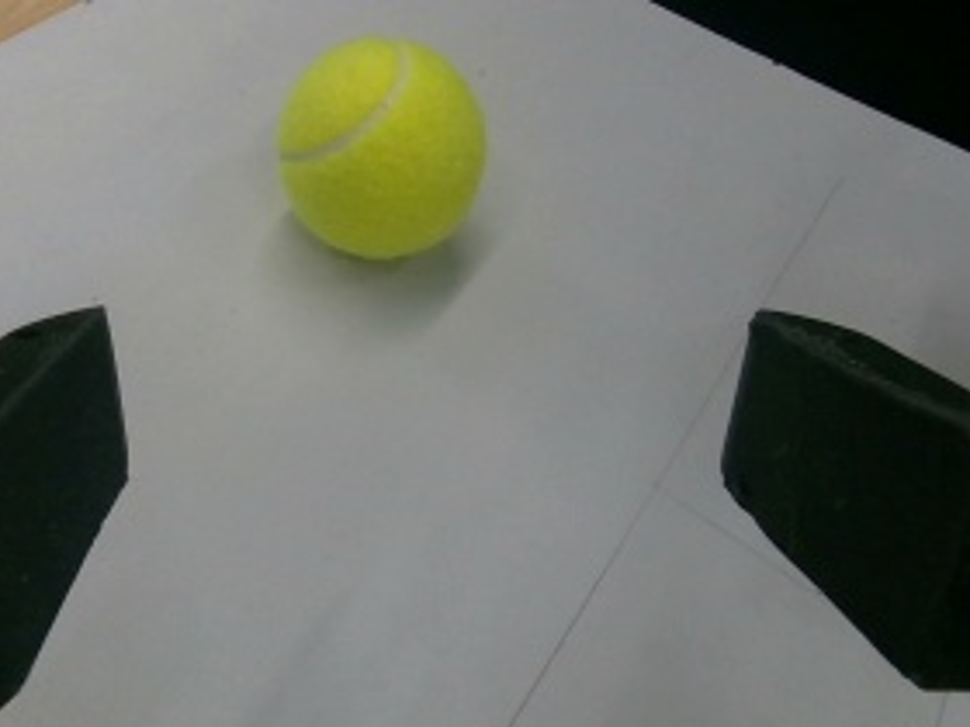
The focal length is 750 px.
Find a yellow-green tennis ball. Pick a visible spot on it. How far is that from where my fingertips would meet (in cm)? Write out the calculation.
Where the fingertips would meet: pixel (410, 383), depth: about 10.8 cm
Yellow-green tennis ball: pixel (379, 119), depth: about 21.0 cm
Forward = object depth - fingertip depth = 21.0 - 10.8 = 10.2 cm
Right of the fingertips: about -0.4 cm
Down from the fingertips: about -7.8 cm
Total distance = sqrt(forward^2 + right^2 + down^2) = sqrt(10.2^2 + (-0.4)^2 + (-7.8)^2) = 12.8 cm
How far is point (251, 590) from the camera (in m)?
0.197
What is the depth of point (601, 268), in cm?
27.4
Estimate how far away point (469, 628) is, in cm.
19.9
